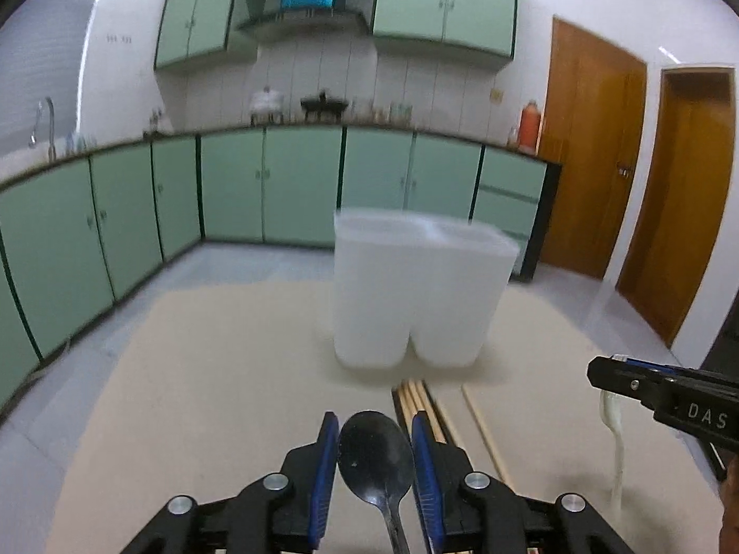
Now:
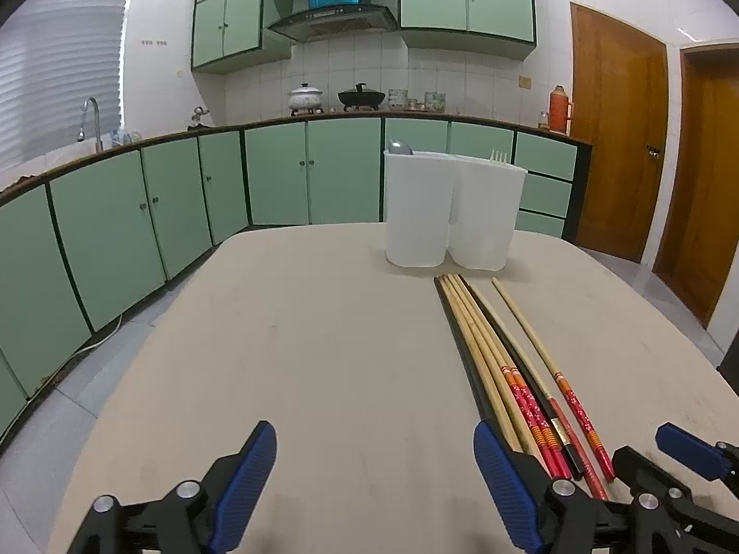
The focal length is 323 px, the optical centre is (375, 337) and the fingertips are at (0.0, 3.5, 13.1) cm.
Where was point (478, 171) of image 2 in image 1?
[452, 260]
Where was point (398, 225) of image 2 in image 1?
[350, 315]
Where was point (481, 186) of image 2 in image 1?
[455, 274]
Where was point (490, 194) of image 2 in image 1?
[465, 282]
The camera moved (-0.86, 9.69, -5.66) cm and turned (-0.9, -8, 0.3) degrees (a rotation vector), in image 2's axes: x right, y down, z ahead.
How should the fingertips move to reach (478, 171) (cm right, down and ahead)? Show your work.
In image 1: (452, 260)
Lens distortion: too large to triangulate
Estimated depth ≈ 27.4 cm
Right of the camera ≈ 10.1 cm
Down from the camera ≈ -16.2 cm
Offset = (right, down, depth) - fingertips = (10.1, -16.2, 27.4) - (0.0, 3.5, 13.1) = (10.1, -19.7, 14.3) cm
Between the fingers? no
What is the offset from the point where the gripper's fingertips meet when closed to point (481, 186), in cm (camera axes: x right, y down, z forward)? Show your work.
In image 1: (455, 274)
Lens distortion: too large to triangulate
Estimated depth ≈ 28.4 cm
Right of the camera ≈ 10.6 cm
Down from the camera ≈ -15.1 cm
Offset = (right, down, depth) - fingertips = (10.6, -15.1, 28.4) - (0.0, 3.5, 13.1) = (10.6, -18.6, 15.3) cm
Between the fingers? no
